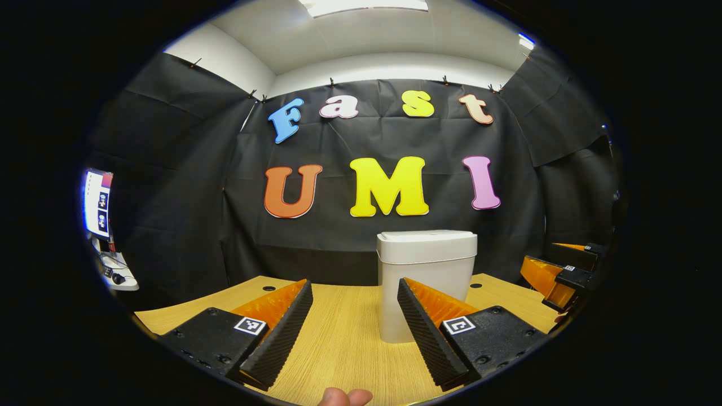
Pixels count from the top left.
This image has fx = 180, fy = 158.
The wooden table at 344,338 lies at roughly 30.4 cm from the camera.
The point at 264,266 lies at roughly 71.8 cm from the camera.
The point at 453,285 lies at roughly 25.9 cm from the camera.
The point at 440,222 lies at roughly 68.9 cm from the camera.
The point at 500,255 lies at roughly 62.2 cm from the camera.
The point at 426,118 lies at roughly 78.4 cm from the camera.
